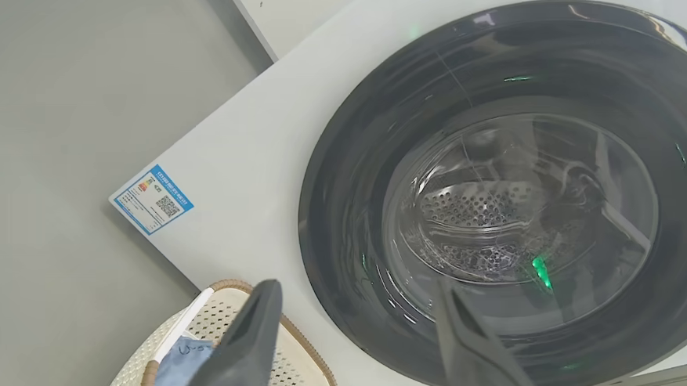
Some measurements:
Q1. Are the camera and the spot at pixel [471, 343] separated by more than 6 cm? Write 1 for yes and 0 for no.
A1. 1

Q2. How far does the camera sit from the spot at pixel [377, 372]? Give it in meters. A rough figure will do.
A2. 0.58

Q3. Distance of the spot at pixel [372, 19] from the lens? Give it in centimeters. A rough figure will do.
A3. 37

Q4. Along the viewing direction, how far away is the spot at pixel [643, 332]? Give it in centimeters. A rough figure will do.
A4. 44

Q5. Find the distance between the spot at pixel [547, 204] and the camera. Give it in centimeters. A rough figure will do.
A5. 46

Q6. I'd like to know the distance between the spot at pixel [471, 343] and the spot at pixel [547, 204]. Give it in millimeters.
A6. 435

